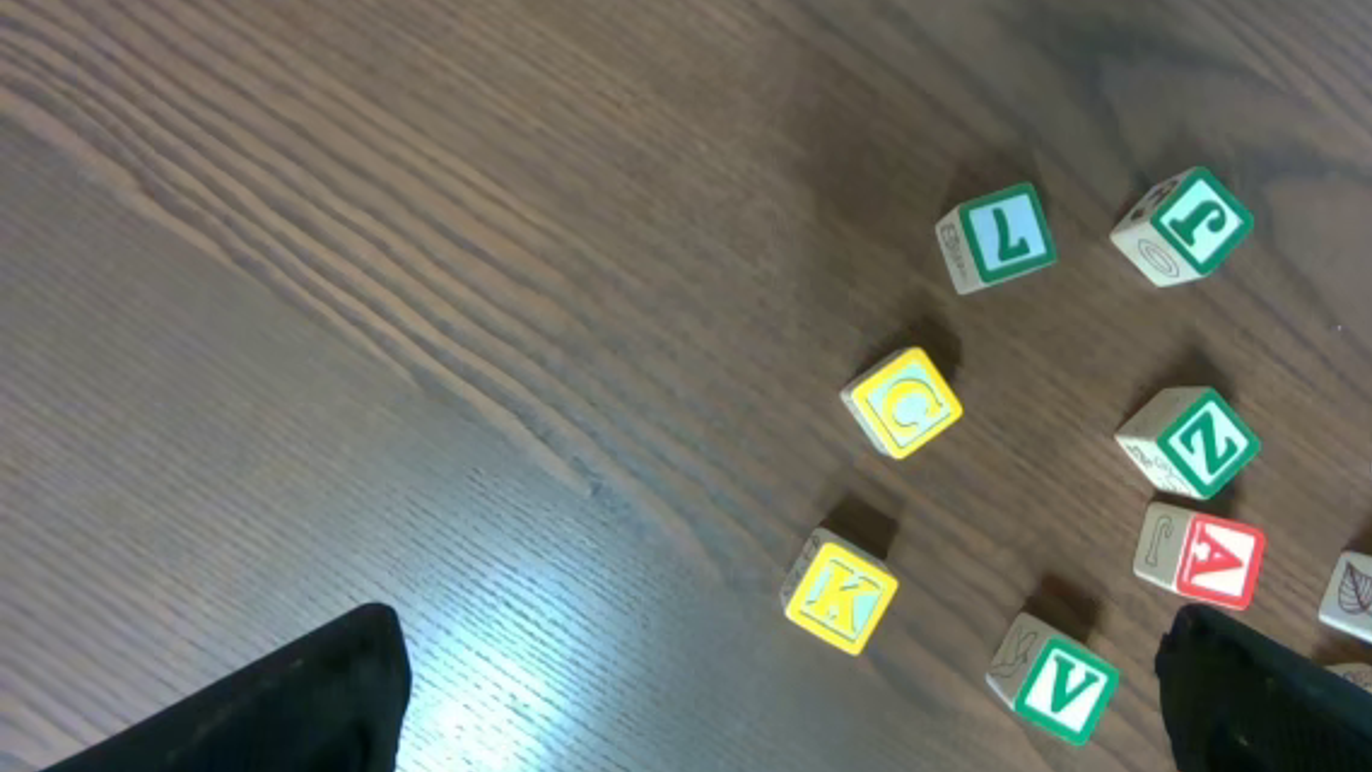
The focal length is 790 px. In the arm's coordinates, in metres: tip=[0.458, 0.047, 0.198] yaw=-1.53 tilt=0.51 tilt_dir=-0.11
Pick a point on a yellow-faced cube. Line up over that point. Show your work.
Yellow-faced cube: at (903, 401)
Spot straight below the gripper: (729, 490)
Gap right in the image ≈ 0.059 m
Gap up in the image ≈ 0.034 m
Image right, in the arm's axes = (cos(yaw), sin(yaw)) = (cos(-1.53), sin(-1.53)) = (0.041, -0.999)
Image up, in the arm's axes = (-sin(yaw), cos(yaw)) = (0.999, 0.041)
Move = gap right × image right + gap up × image up = 0.059 × (0.041, -0.999) + 0.034 × (0.999, 0.041) = (0.036, -0.058) m
Target = tip + move = (0.458, 0.047) + (0.036, -0.058) = (0.494, -0.011) m
Distance to move = √(0.036² + (-0.058)²) = 0.068 m
Already lined up (within 0.02 m)? 0.068 ≥ 0.02, so no
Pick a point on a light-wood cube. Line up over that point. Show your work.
Light-wood cube: at (1187, 437)
Spot straight below the gripper: (729, 490)
Gap right in the image ≈ 0.164 m
Gap up in the image ≈ 0.021 m
Image right, in the arm's axes = (cos(yaw), sin(yaw)) = (cos(-1.53), sin(-1.53)) = (0.041, -0.999)
Image up, in the arm's axes = (-sin(yaw), cos(yaw)) = (0.999, 0.041)
Move = gap right × image right + gap up × image up = 0.164 × (0.041, -0.999) + 0.021 × (0.999, 0.041) = (0.028, -0.163) m
Target = tip + move = (0.458, 0.047) + (0.028, -0.163) = (0.486, -0.116) m
Distance to move = √(0.028² + (-0.163)²) = 0.165 m
Already lined up (within 0.02 m)? 0.165 ≥ 0.02, so no
